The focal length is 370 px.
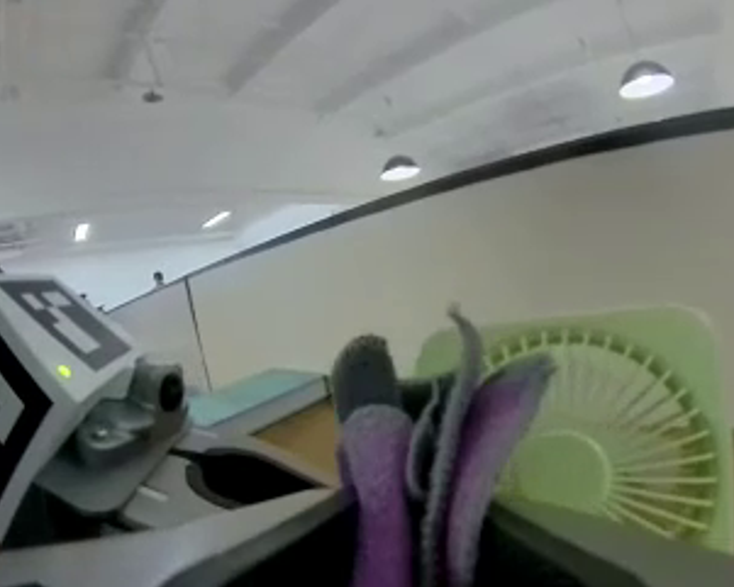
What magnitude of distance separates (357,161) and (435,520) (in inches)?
223.24

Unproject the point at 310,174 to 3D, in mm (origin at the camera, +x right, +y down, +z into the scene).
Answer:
(-791, -1647, 4995)

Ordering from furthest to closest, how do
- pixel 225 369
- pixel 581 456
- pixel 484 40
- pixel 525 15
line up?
1. pixel 484 40
2. pixel 525 15
3. pixel 225 369
4. pixel 581 456

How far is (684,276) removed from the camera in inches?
9.13

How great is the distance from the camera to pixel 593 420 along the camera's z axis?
11.3 cm

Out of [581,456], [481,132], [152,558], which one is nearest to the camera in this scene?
[152,558]

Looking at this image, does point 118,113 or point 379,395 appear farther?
point 118,113

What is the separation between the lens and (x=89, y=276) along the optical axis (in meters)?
4.922

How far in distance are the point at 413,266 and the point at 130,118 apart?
466.9 cm

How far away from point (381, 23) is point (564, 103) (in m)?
2.931

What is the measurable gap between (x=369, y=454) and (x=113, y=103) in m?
4.924

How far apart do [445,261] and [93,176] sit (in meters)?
4.667

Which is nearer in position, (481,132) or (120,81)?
(120,81)

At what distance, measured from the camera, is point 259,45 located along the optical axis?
3.507 meters

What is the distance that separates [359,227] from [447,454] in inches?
16.06

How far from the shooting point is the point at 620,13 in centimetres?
285.9

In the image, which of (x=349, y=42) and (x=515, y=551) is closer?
(x=515, y=551)

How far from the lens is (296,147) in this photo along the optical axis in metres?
4.815

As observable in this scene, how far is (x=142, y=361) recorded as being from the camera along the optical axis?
0.156m

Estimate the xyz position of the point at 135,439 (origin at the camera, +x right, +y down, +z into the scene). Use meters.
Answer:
(-0.092, 0.055, 0.128)

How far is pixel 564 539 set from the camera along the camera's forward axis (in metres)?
0.062

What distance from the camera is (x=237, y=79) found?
12.979 feet

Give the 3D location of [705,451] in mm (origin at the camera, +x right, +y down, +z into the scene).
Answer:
(118, 56, 91)
